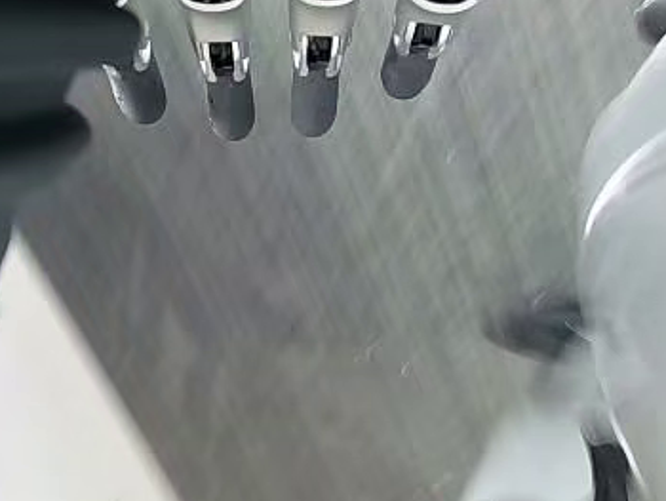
1. Which one's further back, the surface at column 282, row 420 or the surface at column 179, row 240?
surface at column 282, row 420
2. Along the viewing direction, how far away is the surface at column 373, row 117 in centimeters? Just the number.
71.7
3. Depth of the surface at column 309, row 376 from the viewer in centimeters? Just the number.
99.1
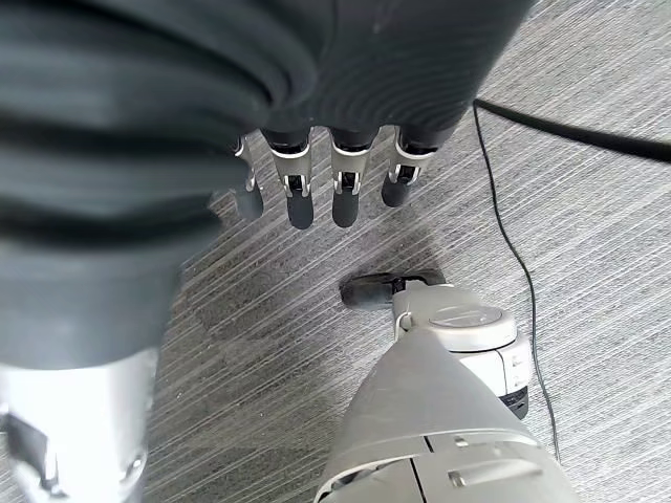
4. Along the viewing direction, how far away is the surface at column 432, row 270 in centimeters? Just the number.
60.4
5. Depth of the surface at column 627, row 56 from the viewer in centimeters? Just the number.
51.0
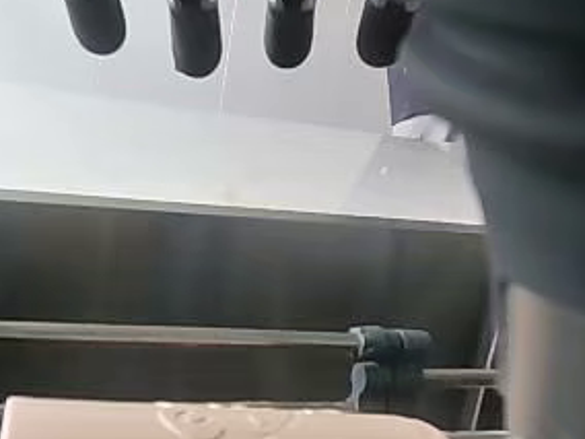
6. Along the viewing direction, how far away is the surface at column 534, row 404 in centimeters? Just the number.
7.4
7. Depth of the surface at column 176, row 29 from the viewer in centimeters? Just the number.
17.5
